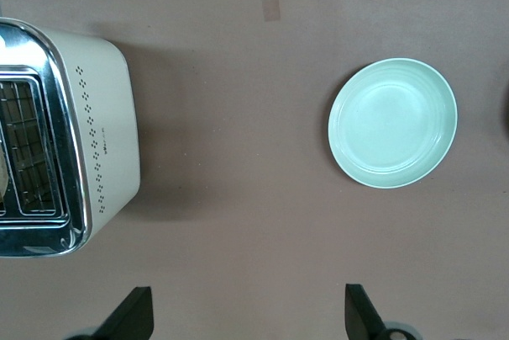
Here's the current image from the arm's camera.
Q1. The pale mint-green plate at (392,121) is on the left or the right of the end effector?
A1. right

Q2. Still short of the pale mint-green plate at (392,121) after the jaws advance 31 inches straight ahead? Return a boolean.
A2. False

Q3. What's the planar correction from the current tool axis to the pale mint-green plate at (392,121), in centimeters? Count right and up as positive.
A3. 19.9, 10.6

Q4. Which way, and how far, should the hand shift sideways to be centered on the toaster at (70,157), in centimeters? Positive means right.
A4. -19.7

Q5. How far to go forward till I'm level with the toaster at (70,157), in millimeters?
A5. 173

